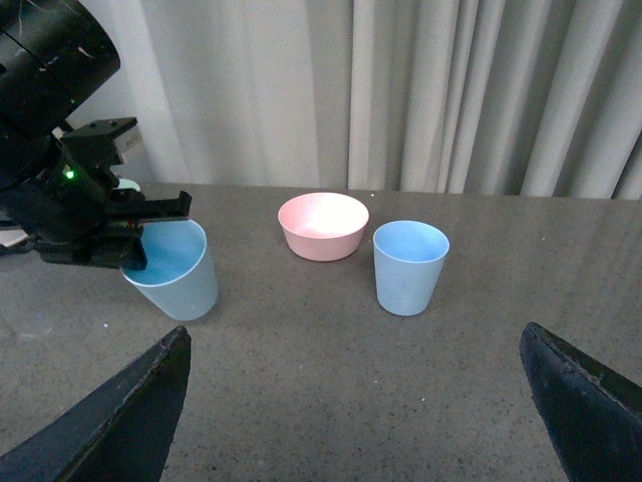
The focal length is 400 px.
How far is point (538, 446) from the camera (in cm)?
31.7
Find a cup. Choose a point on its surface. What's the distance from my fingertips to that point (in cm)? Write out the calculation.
Where the fingertips would meet: pixel (352, 335), depth ≈ 10.0 cm
Cup: pixel (411, 248), depth ≈ 45.6 cm
Ahead = object depth - fingertip depth = 45.6 - 10.0 = 35.6 cm
Right of the fingertips ≈ 9.5 cm
Down from the fingertips ≈ -1.9 cm
Straight-line distance = sqrt(ahead^2 + right^2 + down^2) = sqrt(35.6^2 + 9.5^2 + (-1.9)^2) = 36.9 cm
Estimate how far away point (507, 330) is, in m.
0.423
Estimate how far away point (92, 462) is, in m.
0.063
